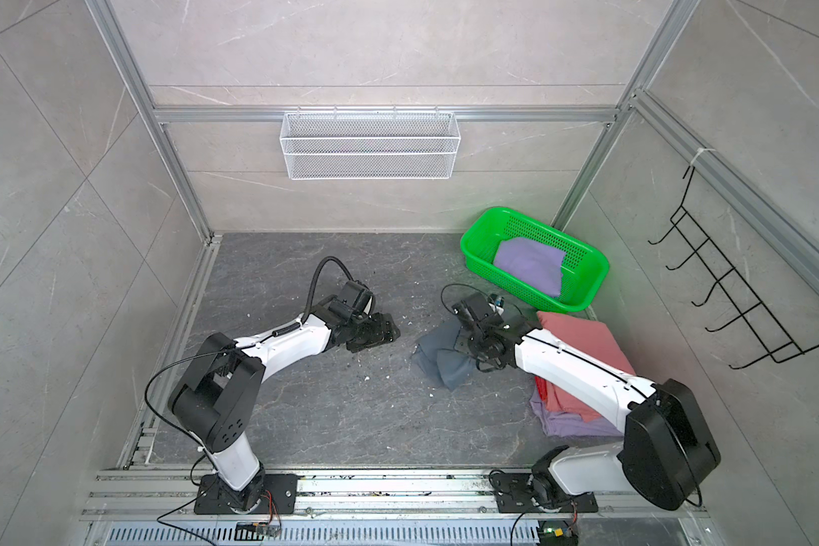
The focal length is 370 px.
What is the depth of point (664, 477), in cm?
42.0
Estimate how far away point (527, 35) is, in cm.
81.4
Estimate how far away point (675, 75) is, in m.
0.815
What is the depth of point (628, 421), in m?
0.432
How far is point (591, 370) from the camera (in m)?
0.504
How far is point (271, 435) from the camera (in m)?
0.828
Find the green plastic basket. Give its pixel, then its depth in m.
(585, 267), 1.071 m
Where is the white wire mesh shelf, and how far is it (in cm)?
(309, 151), 95.2 cm
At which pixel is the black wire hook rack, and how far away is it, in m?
(778, 347), 0.591 m
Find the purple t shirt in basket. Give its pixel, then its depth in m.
(537, 267), 1.107 m
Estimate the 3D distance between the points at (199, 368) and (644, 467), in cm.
56.5
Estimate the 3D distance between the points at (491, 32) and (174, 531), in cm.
121.9
